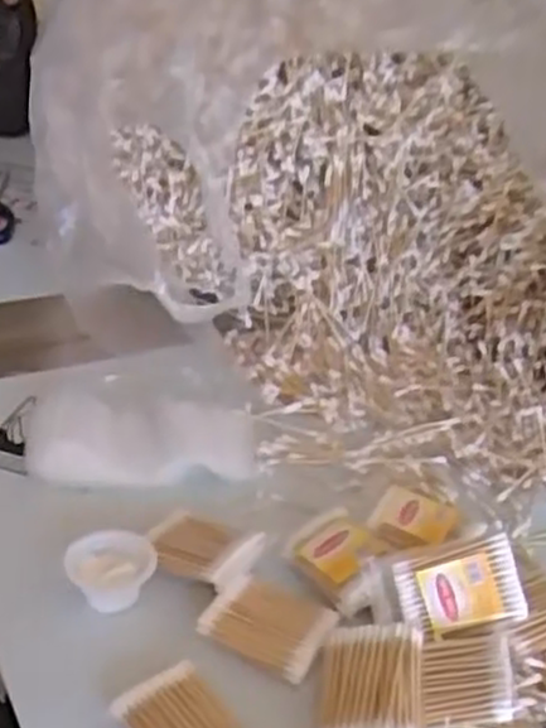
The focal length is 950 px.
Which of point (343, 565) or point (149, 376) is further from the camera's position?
point (149, 376)

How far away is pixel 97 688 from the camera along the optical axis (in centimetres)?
51.7

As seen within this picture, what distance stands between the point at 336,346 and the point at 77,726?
0.42 m

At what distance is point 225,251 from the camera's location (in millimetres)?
810

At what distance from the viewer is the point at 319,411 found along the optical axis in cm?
74.9

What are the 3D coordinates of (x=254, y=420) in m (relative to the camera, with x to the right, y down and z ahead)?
(-0.015, 0.044, 0.731)

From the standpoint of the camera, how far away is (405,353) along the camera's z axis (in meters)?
0.82

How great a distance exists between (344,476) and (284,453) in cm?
5.1

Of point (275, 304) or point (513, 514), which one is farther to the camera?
point (275, 304)

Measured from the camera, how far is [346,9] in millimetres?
800

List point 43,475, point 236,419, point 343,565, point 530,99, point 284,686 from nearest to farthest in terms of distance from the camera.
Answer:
point 284,686, point 343,565, point 43,475, point 236,419, point 530,99

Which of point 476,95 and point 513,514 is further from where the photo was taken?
point 476,95

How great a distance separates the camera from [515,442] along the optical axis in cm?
72.7

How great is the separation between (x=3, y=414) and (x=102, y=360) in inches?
4.50

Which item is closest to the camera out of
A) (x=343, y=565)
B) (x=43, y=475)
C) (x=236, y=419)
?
(x=343, y=565)

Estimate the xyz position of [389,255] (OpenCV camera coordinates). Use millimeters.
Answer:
(104, -95, 865)

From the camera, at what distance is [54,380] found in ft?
2.51

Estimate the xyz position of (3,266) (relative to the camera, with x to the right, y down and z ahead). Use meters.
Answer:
(-0.260, -0.092, 0.931)

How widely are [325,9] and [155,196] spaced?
0.21m

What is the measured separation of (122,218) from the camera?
844 mm

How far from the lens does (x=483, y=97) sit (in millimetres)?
889

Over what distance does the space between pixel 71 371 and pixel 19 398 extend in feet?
0.17

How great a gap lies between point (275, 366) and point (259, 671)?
0.31 meters
